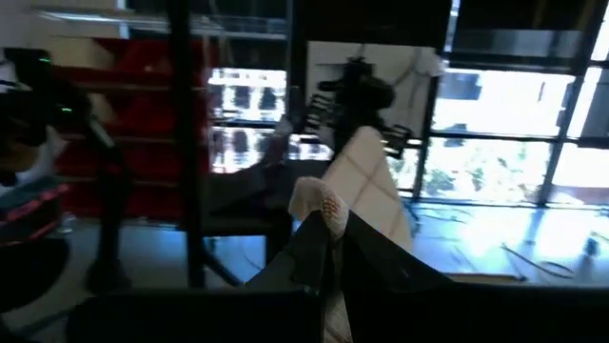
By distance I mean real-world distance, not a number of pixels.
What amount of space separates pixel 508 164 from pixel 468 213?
2.200 ft

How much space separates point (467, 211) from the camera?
134.65 inches

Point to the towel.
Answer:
[366,176]

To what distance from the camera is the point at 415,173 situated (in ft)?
11.104

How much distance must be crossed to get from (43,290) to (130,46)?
2003mm

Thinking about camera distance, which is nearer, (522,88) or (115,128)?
(115,128)

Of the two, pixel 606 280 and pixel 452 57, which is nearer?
pixel 606 280

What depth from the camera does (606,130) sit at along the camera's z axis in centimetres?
301.8

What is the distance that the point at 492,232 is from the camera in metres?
2.983

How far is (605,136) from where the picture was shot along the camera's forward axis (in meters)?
3.038

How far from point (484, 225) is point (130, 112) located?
11.675ft

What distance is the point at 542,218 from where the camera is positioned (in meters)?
3.252

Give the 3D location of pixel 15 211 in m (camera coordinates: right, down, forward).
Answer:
(-2.213, 0.303, 2.341)

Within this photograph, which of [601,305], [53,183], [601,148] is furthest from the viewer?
[601,148]

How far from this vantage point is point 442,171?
3.364 m

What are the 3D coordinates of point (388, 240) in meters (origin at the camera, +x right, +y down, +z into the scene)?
(0.022, 0.017, 0.078)

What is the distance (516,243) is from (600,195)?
4.236ft

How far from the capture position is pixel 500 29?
9.382 feet
